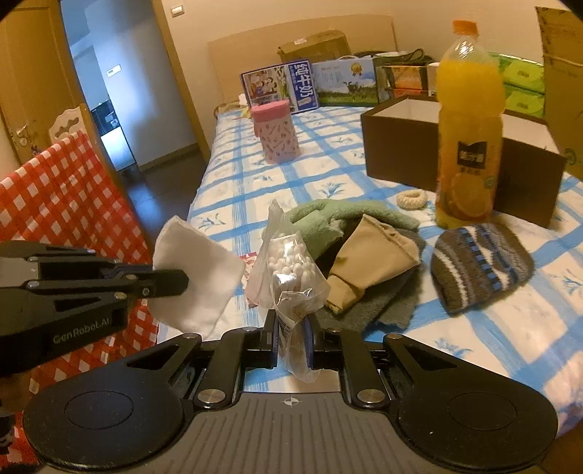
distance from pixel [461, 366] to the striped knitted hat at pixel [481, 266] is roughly 23.1 centimeters
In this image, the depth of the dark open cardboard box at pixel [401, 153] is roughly 39.7 centimeters.
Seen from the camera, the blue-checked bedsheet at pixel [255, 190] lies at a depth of 52.5 centimeters.
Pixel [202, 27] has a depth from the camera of 128.9 centimeters.
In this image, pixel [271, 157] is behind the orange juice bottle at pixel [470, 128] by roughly 38.1 centimeters.
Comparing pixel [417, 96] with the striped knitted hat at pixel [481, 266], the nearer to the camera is the striped knitted hat at pixel [481, 266].
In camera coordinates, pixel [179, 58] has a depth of 140.1 centimeters.
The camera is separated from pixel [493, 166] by 24.4 centimeters.
